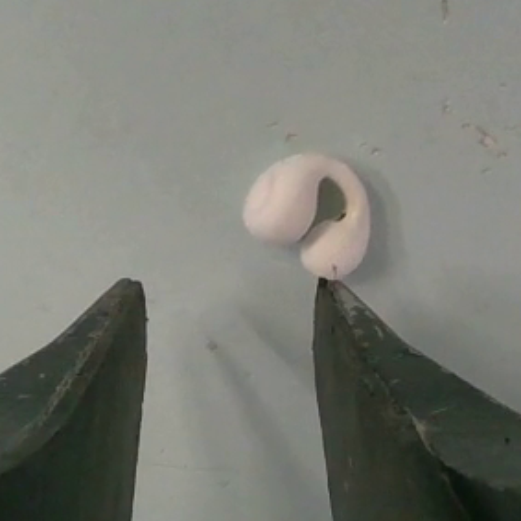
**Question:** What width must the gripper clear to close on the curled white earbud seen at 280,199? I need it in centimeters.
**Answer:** around 2.0 cm

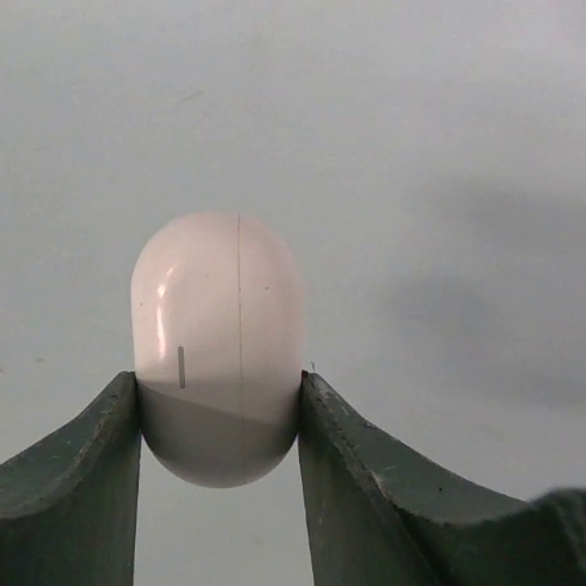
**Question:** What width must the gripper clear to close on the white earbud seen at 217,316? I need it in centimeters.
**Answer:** around 3.8 cm

